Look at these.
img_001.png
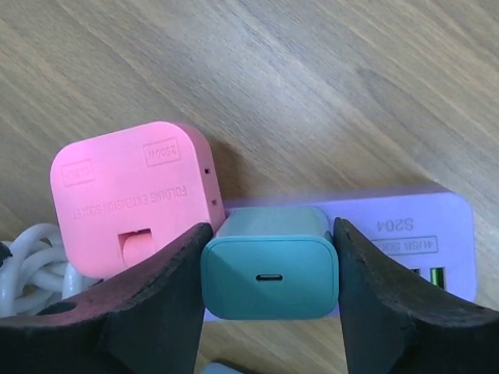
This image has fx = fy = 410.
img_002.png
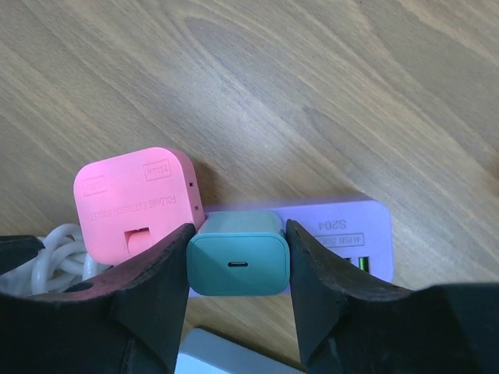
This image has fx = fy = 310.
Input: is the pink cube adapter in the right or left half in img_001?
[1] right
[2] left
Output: 2
